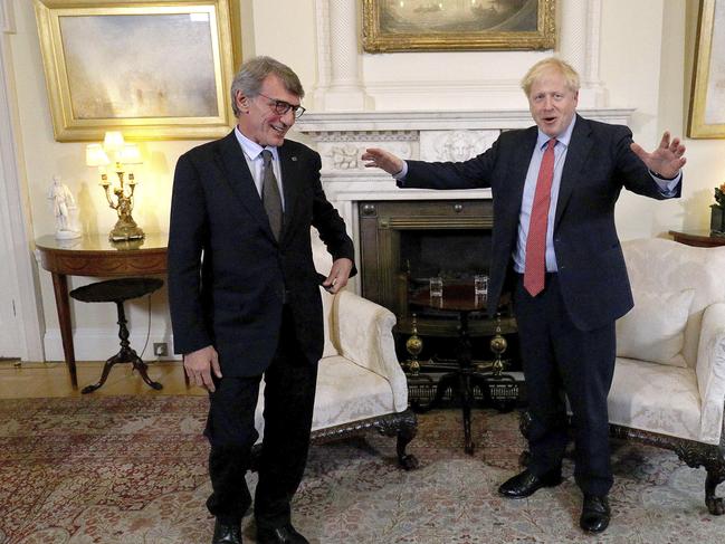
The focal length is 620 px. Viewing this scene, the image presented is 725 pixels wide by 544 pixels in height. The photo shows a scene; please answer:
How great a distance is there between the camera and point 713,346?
222 cm

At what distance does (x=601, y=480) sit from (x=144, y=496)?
5.73 ft

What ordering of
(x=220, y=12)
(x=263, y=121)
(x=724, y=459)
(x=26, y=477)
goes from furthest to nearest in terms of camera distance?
(x=220, y=12)
(x=26, y=477)
(x=724, y=459)
(x=263, y=121)

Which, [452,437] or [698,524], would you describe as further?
[452,437]

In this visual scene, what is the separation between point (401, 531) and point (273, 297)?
1029 millimetres

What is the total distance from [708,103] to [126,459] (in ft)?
12.1

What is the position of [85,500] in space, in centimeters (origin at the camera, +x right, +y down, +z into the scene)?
(-110, 91, 248)

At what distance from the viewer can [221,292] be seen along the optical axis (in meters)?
1.80

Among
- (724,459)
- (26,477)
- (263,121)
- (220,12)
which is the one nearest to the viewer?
(263,121)

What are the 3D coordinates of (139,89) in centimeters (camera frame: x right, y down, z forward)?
(-136, -111, 379)

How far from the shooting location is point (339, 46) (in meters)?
3.48

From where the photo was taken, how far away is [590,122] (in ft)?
6.76

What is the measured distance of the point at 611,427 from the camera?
2.36 metres

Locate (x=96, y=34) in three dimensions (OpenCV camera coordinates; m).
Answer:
(-1.59, -1.43, 3.73)

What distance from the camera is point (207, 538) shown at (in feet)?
7.25

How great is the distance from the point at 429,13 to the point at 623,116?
120 cm

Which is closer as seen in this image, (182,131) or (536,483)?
(536,483)

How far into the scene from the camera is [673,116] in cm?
374

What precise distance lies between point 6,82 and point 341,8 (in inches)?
82.4

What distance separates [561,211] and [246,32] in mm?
2576

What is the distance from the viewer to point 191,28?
3.71 meters

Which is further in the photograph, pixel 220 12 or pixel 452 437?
pixel 220 12

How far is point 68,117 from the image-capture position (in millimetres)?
3836
